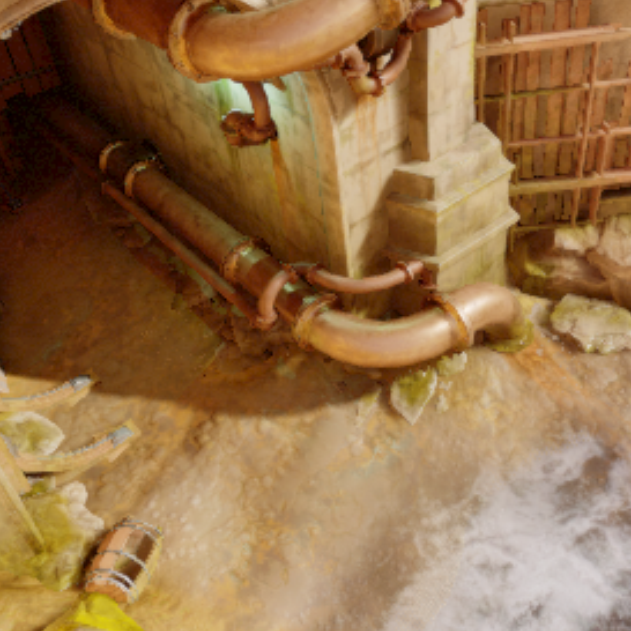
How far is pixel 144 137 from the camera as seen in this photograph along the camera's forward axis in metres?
11.6

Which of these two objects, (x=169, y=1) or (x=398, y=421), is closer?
(x=169, y=1)

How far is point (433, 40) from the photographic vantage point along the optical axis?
6982 mm

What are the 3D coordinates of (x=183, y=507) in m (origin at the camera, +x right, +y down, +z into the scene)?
(-1.40, 2.02, 8.06)

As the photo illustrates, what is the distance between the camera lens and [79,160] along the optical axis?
1189cm

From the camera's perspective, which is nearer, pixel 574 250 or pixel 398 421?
pixel 398 421

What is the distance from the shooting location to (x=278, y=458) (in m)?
8.43

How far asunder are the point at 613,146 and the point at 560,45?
173 centimetres

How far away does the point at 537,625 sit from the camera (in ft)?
24.4

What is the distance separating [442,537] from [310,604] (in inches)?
60.3

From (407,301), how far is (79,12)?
6.94m

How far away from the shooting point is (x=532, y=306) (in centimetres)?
947

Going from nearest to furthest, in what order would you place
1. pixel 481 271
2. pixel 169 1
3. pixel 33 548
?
pixel 169 1
pixel 33 548
pixel 481 271

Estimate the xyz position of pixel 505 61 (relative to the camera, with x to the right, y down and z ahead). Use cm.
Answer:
(211, -285, 804)

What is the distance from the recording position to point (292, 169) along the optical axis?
818 cm

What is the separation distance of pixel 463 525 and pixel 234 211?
502 centimetres

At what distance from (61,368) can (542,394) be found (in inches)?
241

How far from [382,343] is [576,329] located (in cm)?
277

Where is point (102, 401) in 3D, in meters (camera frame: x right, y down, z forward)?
(-2.68, 1.05, 9.45)

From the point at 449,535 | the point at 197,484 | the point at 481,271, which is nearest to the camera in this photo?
the point at 449,535

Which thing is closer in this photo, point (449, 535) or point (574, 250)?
point (449, 535)

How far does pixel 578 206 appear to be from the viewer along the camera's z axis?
31.1 ft

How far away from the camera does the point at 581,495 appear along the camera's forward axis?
8.06 m
